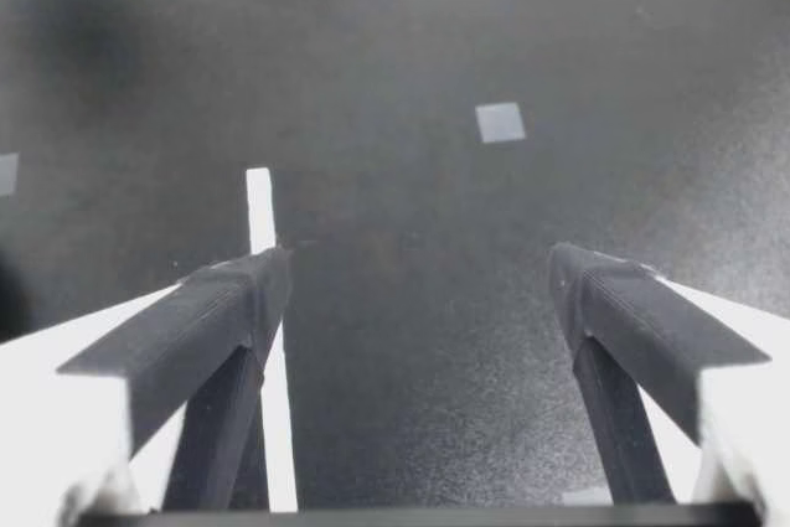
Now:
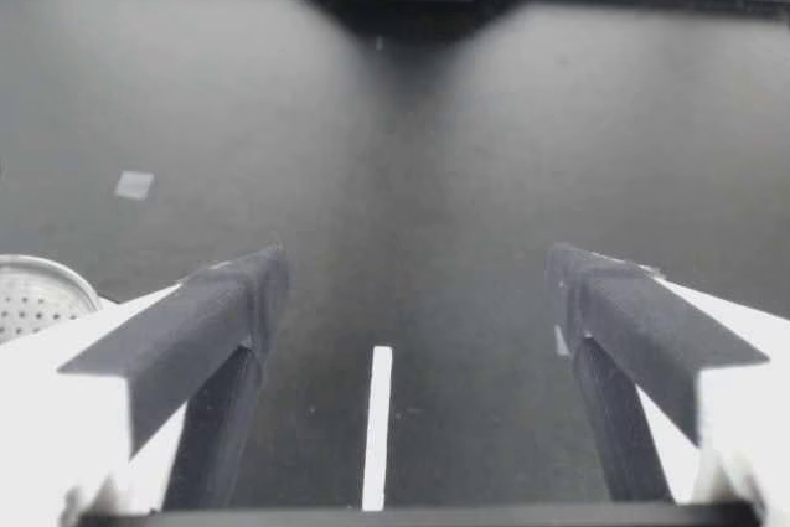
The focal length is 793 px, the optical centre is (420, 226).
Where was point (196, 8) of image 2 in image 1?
out of view
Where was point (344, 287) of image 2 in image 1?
[194, 96]
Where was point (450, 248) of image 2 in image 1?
[332, 24]
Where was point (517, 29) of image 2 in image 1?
out of view
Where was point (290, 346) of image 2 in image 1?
[133, 186]
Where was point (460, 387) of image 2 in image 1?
[368, 204]
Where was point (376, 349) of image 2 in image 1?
[250, 171]
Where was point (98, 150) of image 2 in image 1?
out of view
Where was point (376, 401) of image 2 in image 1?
[259, 239]
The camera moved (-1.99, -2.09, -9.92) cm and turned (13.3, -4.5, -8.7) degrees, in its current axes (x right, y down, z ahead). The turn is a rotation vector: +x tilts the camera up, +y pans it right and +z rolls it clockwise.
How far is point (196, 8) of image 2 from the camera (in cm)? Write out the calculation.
Match in image 1: out of view, so can't triangulate
Estimated depth ≈ 52.6 cm
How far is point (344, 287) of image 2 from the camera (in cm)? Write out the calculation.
Match in image 1: (194, 96)
Lens distortion: small
With the camera's turn undone = (194, 96) rotated by (-13.3, 4.5, 8.7) degrees = (271, 254)
Shift in x = 271 − 344 = -73 px
Pixels from centre = 271 − 420 = -149 px
Depth = (focal length × move right − pixels from centre × move ahead) ÷ shift = (793 × (-1.99) − (-149) × (-9.92)) ÷ (-73) = (-1578.07 − 1478.08) ÷ (-73) = -3056.15 ÷ (-73) = 41.9 cm
